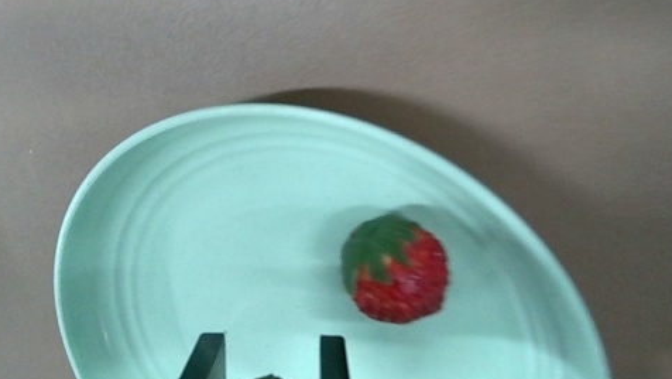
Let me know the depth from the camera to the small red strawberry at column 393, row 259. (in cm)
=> 15.8
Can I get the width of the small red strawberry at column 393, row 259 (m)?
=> 0.031
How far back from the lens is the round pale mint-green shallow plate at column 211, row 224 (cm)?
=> 20.4
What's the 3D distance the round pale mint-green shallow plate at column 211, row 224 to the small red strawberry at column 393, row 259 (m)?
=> 0.076
